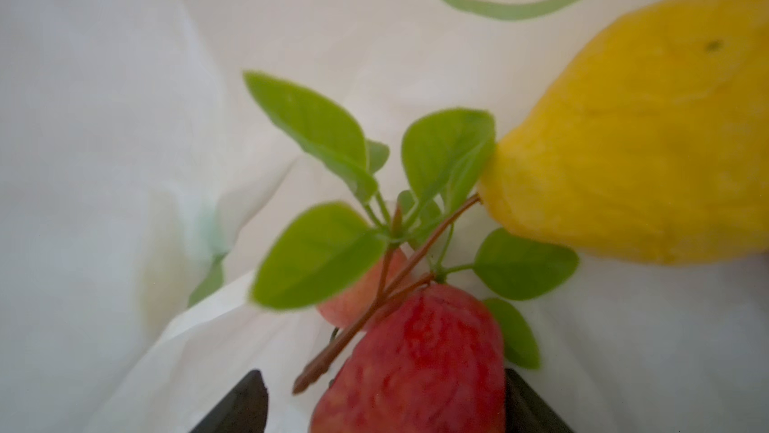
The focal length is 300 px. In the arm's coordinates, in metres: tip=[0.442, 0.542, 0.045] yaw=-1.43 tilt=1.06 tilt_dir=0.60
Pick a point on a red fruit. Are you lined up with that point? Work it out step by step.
Red fruit: at (409, 413)
Where the gripper would land if it went straight down: (378, 386)
Error right in the image ≈ 0.022 m
Error up in the image ≈ -0.003 m
Image right, in the arm's axes = (cos(yaw), sin(yaw)) = (cos(-1.43), sin(-1.43)) = (0.140, -0.990)
Image up, in the arm's axes = (-sin(yaw), cos(yaw)) = (0.990, 0.140)
Move = error right * image right + error up * image up = 0.022 * (0.140, -0.990) + (-0.003) * (0.990, 0.140) = (0.000, -0.022) m
Goal = tip + move = (0.442, 0.542) + (0.000, -0.022) = (0.442, 0.520) m
Length of the move = sqrt(0.000^2 + (-0.022)^2) = 0.022 m
Lined up (within 0.02 m)? 0.022 >= 0.02, so no
